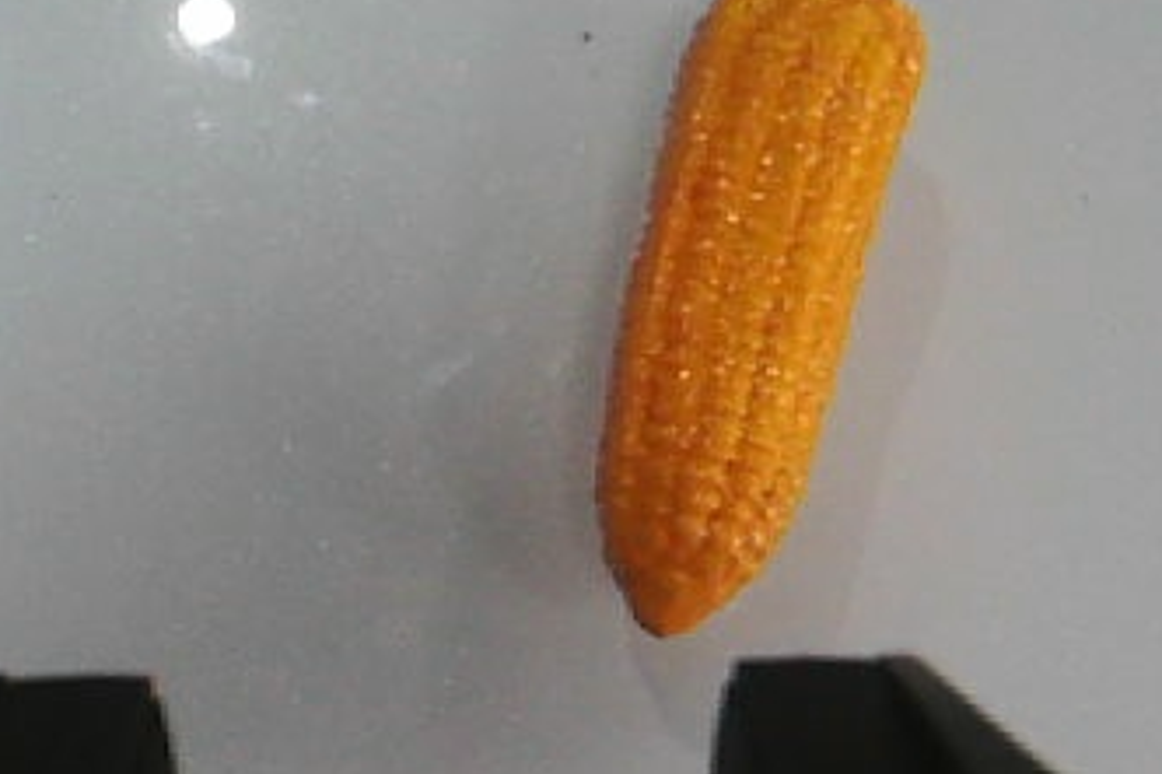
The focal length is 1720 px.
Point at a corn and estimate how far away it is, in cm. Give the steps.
Position in the image: (768, 278)
Opposite edges: (633, 261), (852, 323)
Span in pixels = √((852 - 633)² + (323 - 261)²) = 228 px
True span ≈ 4.2 cm
Distance from the camera = focal length × true span / span in pixels = 1720 × 4.2 / 228 = 31.7 cm
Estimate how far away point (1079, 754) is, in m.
0.320
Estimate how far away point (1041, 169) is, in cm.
36.1
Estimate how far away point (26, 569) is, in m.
0.346
